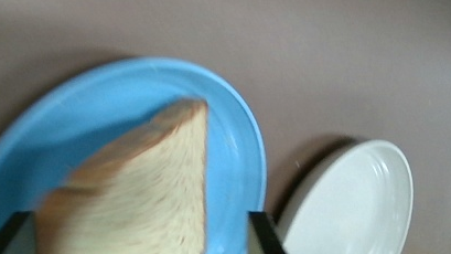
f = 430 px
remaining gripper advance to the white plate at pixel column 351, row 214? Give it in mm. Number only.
245

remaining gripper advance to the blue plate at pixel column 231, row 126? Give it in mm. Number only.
126

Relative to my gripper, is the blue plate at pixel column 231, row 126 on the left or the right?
right

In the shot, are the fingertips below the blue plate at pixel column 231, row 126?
yes

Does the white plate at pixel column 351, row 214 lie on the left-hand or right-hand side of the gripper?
right

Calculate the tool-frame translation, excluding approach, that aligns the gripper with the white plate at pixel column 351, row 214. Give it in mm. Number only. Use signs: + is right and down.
[190, 107]

